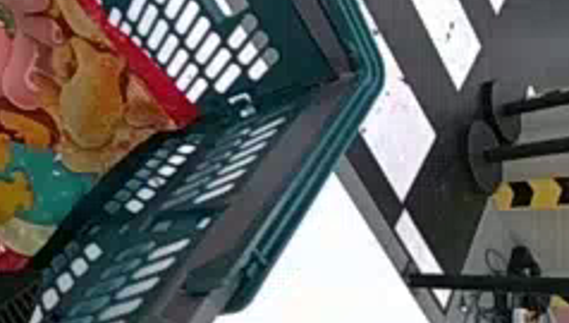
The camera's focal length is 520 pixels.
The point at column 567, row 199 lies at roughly 7.3 ft from the camera.
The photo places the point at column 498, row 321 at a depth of 7.4 ft.
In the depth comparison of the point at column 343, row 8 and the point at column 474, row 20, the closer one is the point at column 343, row 8.
